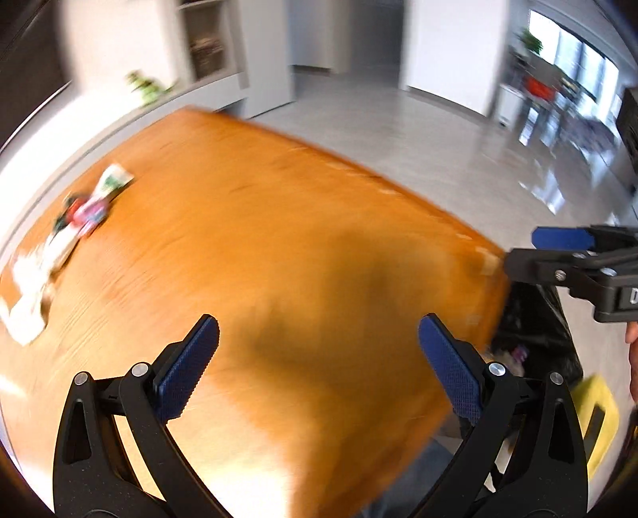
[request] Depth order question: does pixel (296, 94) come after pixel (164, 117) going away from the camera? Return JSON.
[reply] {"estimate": true}
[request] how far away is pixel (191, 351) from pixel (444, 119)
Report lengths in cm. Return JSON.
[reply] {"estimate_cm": 187.6}
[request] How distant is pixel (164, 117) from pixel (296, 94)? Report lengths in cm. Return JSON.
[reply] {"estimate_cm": 156.7}
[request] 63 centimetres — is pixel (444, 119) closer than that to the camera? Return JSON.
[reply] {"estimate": false}
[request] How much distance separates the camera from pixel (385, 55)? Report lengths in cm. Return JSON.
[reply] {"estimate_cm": 231.8}
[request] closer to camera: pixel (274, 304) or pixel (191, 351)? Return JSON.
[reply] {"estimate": "pixel (191, 351)"}
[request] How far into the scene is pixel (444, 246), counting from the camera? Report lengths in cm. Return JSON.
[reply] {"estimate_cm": 20.0}
